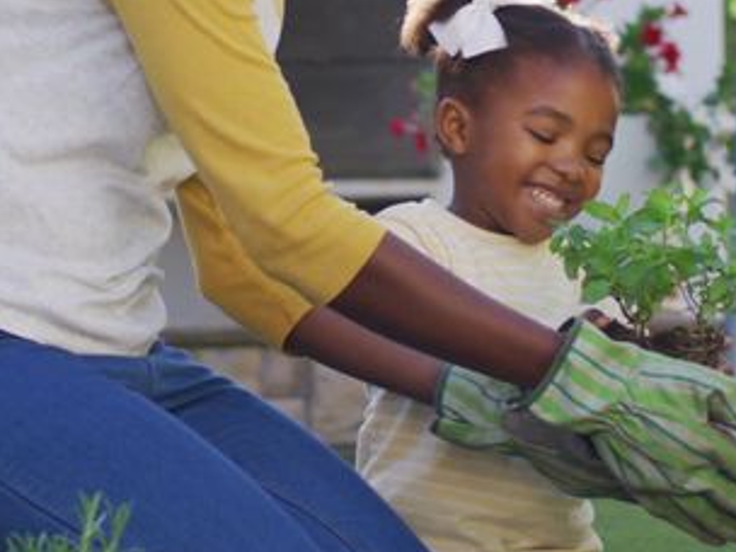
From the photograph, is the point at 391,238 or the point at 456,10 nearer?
the point at 391,238

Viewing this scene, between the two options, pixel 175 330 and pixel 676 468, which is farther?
pixel 175 330

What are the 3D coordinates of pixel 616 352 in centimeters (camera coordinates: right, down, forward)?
(26, 8, 267)

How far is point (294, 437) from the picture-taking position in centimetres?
312

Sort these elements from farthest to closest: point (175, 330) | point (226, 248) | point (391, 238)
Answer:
point (175, 330)
point (226, 248)
point (391, 238)

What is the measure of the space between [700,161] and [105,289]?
8.12 meters

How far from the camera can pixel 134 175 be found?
2.86 metres

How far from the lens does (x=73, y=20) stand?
2.78 m

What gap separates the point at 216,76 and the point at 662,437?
1.98 ft

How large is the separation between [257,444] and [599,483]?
0.45 m

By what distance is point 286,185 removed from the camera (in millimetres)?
2568

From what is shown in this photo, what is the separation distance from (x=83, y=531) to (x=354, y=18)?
399 inches

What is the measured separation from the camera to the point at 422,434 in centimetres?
339

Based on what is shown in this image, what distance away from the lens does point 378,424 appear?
11.5 feet

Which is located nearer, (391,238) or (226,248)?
(391,238)

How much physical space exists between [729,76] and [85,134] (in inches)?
331

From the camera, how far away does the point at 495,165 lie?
344 cm

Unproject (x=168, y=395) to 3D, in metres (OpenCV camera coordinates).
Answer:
(-0.25, 0.15, 3.07)

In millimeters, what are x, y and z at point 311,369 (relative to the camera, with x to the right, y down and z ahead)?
(-189, 307, 8230)

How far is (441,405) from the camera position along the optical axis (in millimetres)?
3025

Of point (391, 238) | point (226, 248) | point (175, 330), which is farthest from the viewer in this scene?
point (175, 330)

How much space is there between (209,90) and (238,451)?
2.02 ft

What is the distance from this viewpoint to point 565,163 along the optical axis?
3415mm
